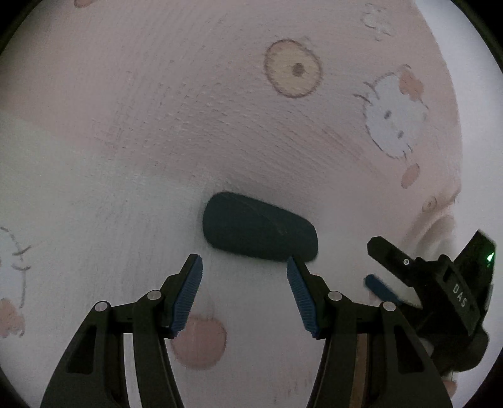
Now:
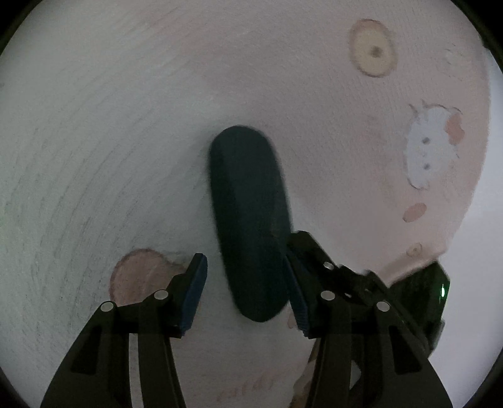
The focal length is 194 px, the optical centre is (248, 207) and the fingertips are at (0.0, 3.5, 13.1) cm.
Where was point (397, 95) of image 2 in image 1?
[338, 96]
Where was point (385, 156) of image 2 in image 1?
[356, 150]
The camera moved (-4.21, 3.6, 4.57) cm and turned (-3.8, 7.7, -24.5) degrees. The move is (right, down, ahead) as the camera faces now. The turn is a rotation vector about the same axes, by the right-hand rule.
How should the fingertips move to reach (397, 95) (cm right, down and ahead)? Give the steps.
In image 1: (338, 96)
Lens distortion: too large to triangulate
Depth by eye ≈ 14.8 cm
Right of the camera ≈ 17.5 cm
Down from the camera ≈ -13.2 cm
Offset = (right, down, depth) − fingertips = (17.5, -13.2, 14.8) − (0.0, 3.5, 13.1) = (17.5, -16.7, 1.7) cm
If I closed now, would that point be between the fingertips? no
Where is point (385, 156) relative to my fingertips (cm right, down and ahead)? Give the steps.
In image 1: (356, 150)
Lens distortion: too large to triangulate
Depth by eye ≈ 20.7 cm
Right of the camera ≈ 18.4 cm
Down from the camera ≈ -6.8 cm
Offset = (right, down, depth) − fingertips = (18.4, -6.8, 20.7) − (0.0, 3.5, 13.1) = (18.4, -10.3, 7.6) cm
If I closed now, would that point be between the fingertips? no
